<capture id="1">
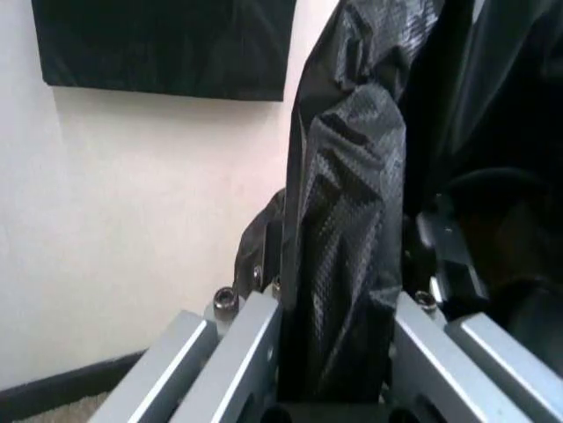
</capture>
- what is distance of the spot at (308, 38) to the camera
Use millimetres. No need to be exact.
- That's 455 mm.
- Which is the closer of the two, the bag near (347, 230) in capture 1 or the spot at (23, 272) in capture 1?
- I'd say the bag near (347, 230) in capture 1.
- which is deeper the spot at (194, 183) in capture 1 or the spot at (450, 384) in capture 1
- My answer is the spot at (194, 183) in capture 1.
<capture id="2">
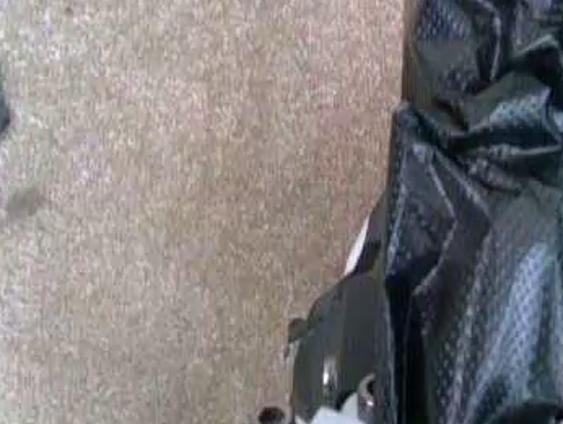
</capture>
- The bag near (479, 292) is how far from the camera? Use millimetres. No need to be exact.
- The camera is 80 mm from the bag near (479, 292).
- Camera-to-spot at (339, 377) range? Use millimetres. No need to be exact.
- Its depth is about 107 mm.
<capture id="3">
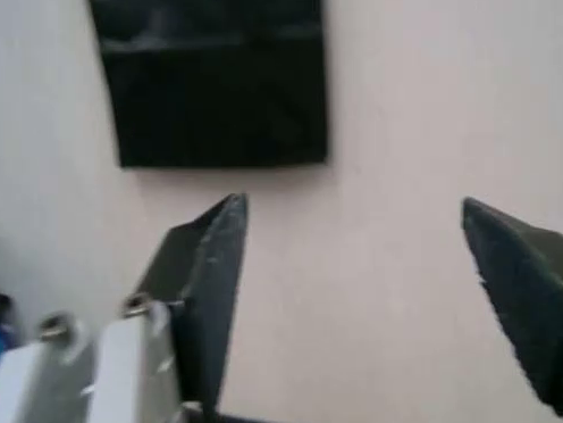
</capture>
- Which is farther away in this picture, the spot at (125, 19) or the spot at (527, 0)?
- The spot at (125, 19) is the more distant one.
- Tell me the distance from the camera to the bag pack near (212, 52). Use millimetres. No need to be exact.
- That's 447 mm.
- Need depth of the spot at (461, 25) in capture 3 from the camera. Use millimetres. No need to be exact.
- Approximately 373 mm.
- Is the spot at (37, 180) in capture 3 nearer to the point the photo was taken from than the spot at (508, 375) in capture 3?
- No.
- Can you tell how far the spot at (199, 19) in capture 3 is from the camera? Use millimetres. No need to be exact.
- 440 mm, roughly.
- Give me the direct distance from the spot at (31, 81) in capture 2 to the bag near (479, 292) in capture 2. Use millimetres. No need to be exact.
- Just about 300 mm.
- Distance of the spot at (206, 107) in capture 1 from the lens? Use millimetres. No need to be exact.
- The depth is 428 mm.
